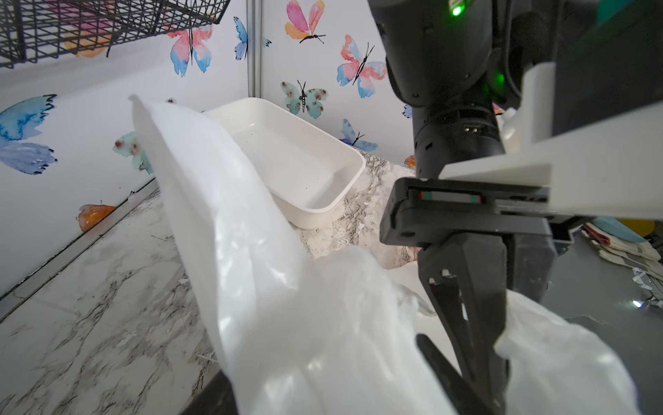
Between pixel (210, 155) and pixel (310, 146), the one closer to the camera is pixel (210, 155).
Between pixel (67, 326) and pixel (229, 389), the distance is 37.7 cm.
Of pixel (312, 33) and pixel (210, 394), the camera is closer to pixel (210, 394).
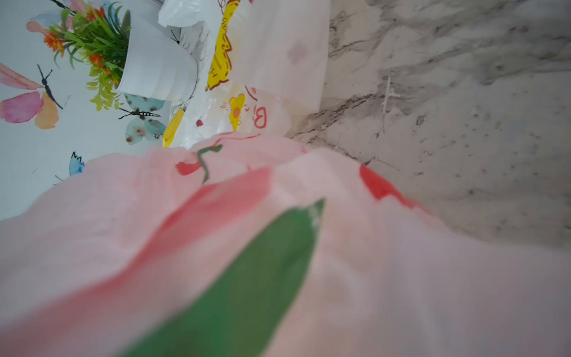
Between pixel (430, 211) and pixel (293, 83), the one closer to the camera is pixel (430, 211).
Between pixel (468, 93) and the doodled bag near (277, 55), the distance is 13.7 cm.
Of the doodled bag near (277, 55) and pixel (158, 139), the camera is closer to the doodled bag near (277, 55).
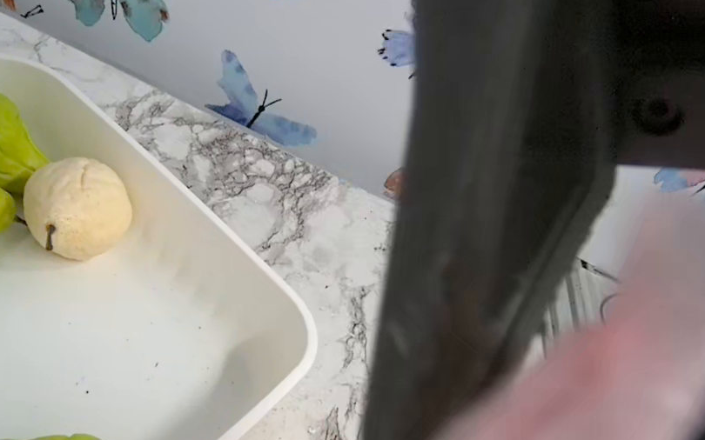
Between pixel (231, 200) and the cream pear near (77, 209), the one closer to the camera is the cream pear near (77, 209).
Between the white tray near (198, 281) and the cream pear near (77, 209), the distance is 10.0 cm.
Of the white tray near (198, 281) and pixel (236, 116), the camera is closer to the white tray near (198, 281).
